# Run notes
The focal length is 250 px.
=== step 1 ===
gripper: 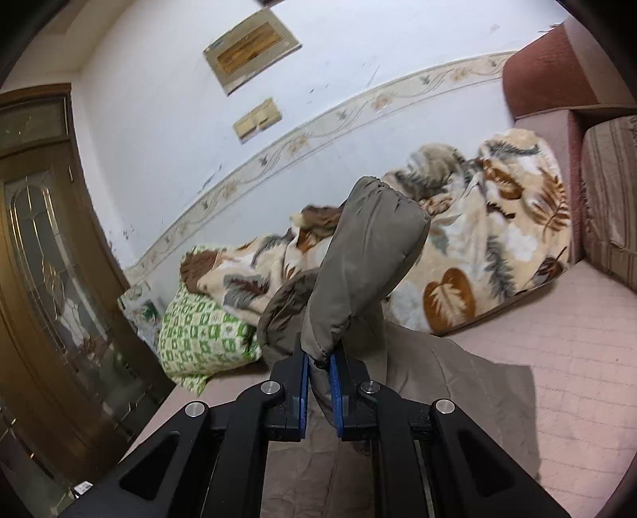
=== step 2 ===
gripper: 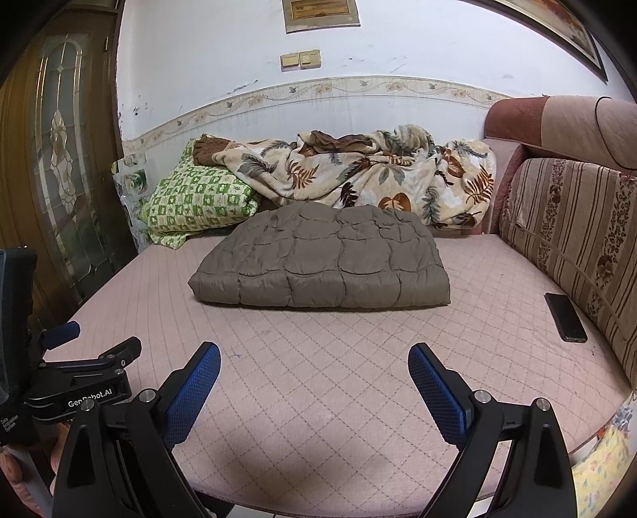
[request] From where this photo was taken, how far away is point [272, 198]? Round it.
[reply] About 75 cm.
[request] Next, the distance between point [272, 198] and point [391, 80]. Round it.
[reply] About 73 cm.
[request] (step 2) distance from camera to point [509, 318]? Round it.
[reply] About 36 cm.
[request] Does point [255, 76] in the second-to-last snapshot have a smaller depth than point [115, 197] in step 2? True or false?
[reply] True.
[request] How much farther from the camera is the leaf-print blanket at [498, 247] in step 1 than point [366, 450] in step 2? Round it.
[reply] 15 cm.
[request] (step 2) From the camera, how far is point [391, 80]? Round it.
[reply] About 75 cm.
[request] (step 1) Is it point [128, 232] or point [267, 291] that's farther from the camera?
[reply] Point [128, 232].
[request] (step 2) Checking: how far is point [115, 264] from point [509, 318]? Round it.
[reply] About 161 cm.
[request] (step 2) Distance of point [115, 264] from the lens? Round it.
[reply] About 100 cm.
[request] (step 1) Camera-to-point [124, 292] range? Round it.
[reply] About 103 cm.
